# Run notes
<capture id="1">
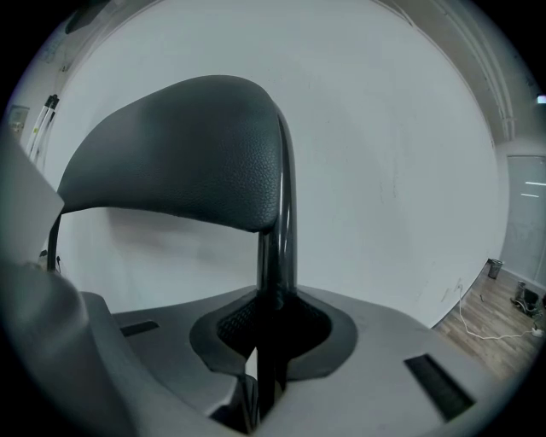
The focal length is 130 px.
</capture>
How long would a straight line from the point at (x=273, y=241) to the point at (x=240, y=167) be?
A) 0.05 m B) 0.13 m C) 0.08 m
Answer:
A
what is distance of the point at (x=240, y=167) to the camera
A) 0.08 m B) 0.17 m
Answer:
A
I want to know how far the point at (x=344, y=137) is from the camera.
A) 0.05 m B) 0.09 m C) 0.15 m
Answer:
C
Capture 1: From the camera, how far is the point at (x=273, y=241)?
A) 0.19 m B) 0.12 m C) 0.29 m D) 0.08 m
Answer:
D
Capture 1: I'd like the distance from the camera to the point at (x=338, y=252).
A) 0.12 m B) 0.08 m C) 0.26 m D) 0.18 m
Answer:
D
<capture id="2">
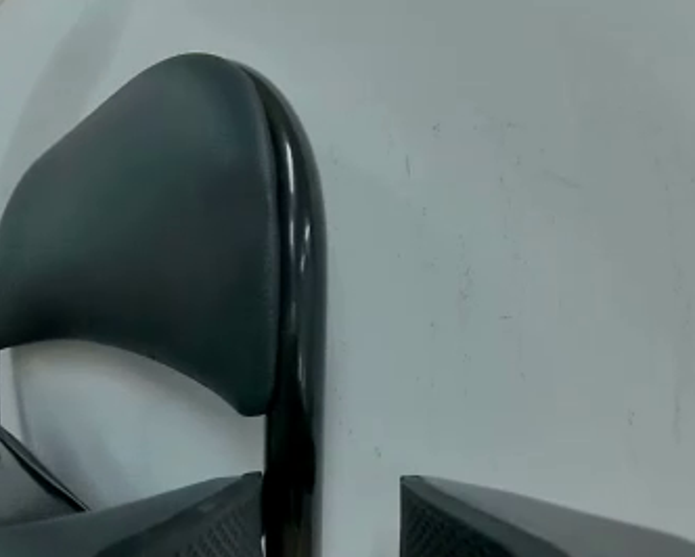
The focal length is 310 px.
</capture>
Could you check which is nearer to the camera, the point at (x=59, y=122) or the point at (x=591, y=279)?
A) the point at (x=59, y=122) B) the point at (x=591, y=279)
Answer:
B
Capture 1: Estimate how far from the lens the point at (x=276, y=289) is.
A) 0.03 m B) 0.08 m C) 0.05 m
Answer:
B
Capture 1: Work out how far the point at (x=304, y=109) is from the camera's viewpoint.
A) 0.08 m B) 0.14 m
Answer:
B
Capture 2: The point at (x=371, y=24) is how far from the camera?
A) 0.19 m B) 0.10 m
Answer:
A
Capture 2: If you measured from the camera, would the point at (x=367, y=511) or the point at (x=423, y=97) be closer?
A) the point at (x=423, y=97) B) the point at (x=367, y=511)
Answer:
B
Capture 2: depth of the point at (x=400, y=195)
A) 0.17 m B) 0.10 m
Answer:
A
